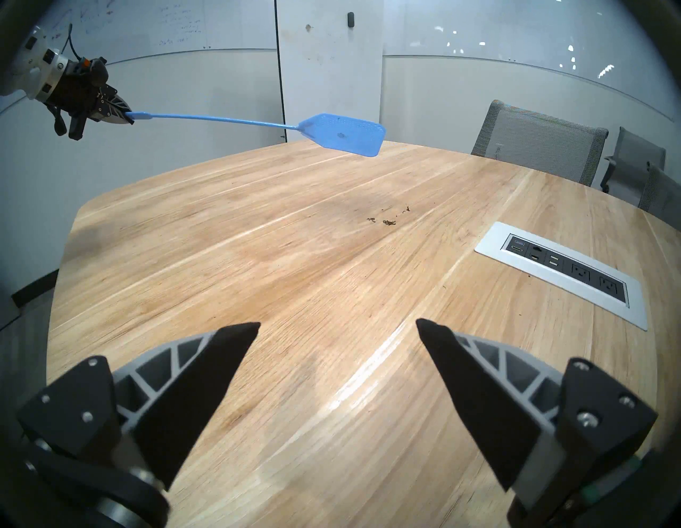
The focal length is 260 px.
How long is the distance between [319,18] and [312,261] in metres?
2.298

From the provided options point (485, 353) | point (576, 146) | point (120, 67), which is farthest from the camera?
point (120, 67)

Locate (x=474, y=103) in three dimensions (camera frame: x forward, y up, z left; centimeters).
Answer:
(209.4, 138.3, -122.5)

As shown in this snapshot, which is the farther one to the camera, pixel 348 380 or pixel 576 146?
pixel 576 146

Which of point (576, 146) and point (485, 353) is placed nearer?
point (485, 353)

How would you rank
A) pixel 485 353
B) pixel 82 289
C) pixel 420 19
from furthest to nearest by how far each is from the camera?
pixel 420 19
pixel 82 289
pixel 485 353

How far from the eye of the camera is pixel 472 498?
12.4cm

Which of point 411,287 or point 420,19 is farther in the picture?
point 420,19

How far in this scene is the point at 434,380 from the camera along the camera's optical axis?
194mm

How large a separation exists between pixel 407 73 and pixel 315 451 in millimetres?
3051

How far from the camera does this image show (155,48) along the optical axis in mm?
1317

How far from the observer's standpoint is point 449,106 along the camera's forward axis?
2.260 m

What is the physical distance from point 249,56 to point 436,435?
2443mm

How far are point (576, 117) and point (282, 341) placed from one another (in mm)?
2583

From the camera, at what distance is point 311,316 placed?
9.89 inches

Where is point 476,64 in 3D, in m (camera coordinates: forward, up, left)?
(1.914, 1.670, -1.195)

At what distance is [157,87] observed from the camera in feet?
4.796

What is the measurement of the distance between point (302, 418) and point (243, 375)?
0.198 ft

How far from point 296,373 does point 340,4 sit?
262.2cm

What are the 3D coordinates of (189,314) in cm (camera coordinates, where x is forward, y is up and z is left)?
(25.3, -5.7, 15.1)

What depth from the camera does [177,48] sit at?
1.411 meters

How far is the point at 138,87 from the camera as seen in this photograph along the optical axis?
1.379 metres

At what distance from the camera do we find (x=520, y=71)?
1.707 metres
